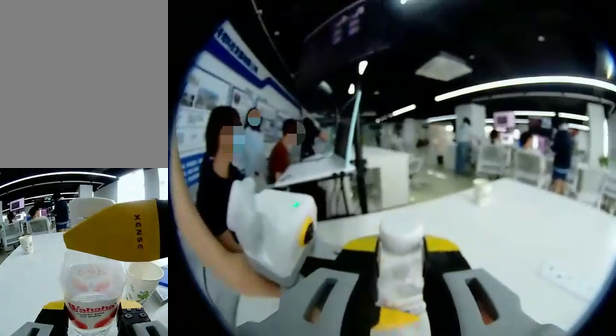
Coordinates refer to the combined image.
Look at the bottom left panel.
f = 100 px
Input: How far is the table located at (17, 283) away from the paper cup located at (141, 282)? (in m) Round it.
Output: 0.32
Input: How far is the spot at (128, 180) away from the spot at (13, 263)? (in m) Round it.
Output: 4.46
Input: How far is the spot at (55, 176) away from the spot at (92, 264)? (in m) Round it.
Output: 5.09
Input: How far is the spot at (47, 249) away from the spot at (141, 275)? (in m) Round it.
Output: 0.44
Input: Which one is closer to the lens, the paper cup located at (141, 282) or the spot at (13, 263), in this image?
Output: paper cup located at (141, 282)
